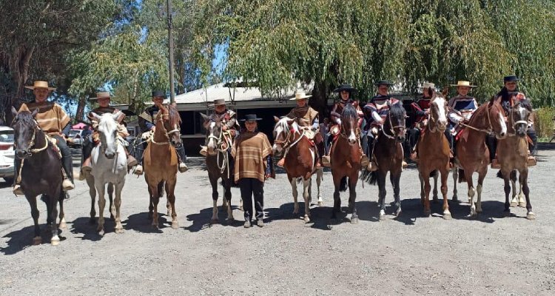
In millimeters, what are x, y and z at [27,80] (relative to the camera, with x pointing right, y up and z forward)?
(-15427, 4182, 29234)

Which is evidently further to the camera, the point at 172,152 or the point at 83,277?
the point at 172,152

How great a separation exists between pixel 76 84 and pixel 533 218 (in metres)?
22.1

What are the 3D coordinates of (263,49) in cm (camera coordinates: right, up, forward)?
(-45, 306, 1468)

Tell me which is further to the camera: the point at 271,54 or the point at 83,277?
the point at 271,54

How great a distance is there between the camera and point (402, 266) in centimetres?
618

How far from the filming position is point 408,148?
10.6 meters

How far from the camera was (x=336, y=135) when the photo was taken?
29.9 feet

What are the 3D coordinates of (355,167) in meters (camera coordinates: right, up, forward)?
(1.44, -0.36, 8.76)

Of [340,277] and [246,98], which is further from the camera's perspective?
[246,98]

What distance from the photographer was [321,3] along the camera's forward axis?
50.7ft

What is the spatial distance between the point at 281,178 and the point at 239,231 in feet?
25.6

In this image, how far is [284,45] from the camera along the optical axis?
14.8 m

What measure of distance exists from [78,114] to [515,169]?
103 ft

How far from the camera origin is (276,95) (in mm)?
19266

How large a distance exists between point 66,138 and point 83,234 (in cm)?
185

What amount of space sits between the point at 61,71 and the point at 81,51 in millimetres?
6239

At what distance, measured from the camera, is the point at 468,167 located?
30.0ft

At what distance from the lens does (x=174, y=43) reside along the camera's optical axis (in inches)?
1636

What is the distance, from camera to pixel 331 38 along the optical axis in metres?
15.2

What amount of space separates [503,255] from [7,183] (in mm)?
15316

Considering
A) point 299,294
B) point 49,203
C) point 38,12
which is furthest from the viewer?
point 38,12

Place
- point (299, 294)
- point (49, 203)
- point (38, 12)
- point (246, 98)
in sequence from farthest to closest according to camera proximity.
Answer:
point (246, 98)
point (38, 12)
point (49, 203)
point (299, 294)
